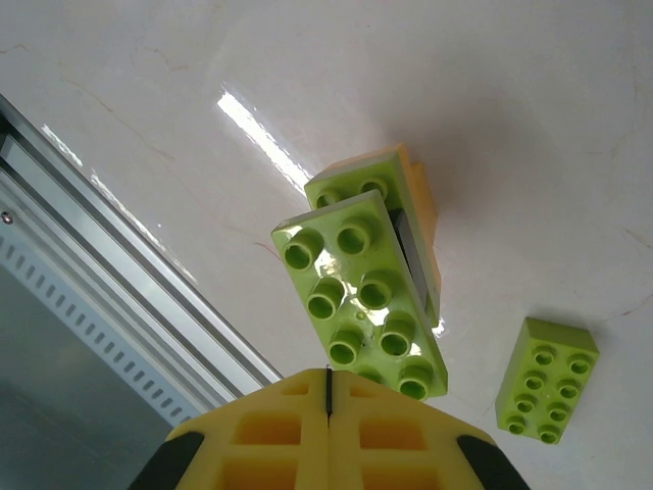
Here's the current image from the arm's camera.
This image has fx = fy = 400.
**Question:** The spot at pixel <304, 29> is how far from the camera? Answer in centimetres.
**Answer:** The camera is 19.2 centimetres from the spot at pixel <304, 29>.

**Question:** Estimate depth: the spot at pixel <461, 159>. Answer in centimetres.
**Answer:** Depth: 19.4 centimetres.

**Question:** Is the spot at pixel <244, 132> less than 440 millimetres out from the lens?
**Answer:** Yes.

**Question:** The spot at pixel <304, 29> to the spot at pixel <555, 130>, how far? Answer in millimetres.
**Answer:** My estimate is 125 millimetres.

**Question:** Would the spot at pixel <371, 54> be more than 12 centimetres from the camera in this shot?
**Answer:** Yes.

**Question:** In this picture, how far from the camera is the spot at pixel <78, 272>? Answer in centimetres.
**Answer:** I'd say 30.7 centimetres.

